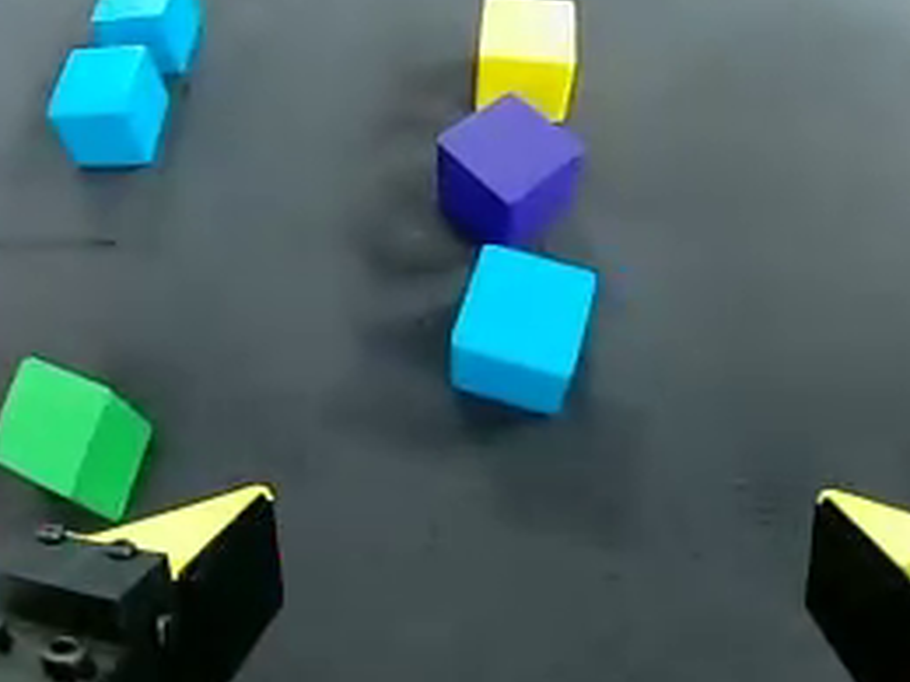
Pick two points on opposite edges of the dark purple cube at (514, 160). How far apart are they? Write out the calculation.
True size ≈ 4.1 cm
Edge pixels: (453, 222), (552, 123)
Size in pixels = √((552 − 453)² + (222 − 123)²) = 140 px
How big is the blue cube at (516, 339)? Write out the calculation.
True size ≈ 3.8 cm
Edge pixels: (500, 399), (540, 258)
Size in pixels = √((540 − 500)² + (399 − 258)²) = 147 px
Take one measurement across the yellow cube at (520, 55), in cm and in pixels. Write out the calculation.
True size ≈ 2.9 cm
Edge pixels: (481, 52), (575, 61)
Size in pixels = √((575 − 481)² + (61 − 52)²) = 94 px
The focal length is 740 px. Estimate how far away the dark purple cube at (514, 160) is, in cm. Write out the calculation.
Depth = focal length × true size ÷ size in pixels = 740 × 4.1 ÷ 140 = 21.7 cm
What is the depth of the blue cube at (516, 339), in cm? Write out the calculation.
Depth = focal length × true size ÷ size in pixels = 740 × 3.8 ÷ 147 = 19.1 cm
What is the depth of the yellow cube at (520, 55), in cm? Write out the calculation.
Depth = focal length × true size ÷ size in pixels = 740 × 2.9 ÷ 94 = 22.8 cm
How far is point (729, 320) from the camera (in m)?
0.218
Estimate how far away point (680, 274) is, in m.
0.225
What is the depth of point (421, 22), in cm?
27.1
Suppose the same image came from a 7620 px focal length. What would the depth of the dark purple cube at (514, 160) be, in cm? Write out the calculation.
Depth = focal length × true size ÷ size in pixels = 7620 × 4.1 ÷ 140 = 223.2 cm
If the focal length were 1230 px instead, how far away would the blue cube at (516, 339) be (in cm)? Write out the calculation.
Depth = focal length × true size ÷ size in pixels = 1230 × 3.8 ÷ 147 = 31.8 cm
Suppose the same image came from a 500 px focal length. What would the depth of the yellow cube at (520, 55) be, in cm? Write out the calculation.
Depth = focal length × true size ÷ size in pixels = 500 × 2.9 ÷ 94 = 15.4 cm
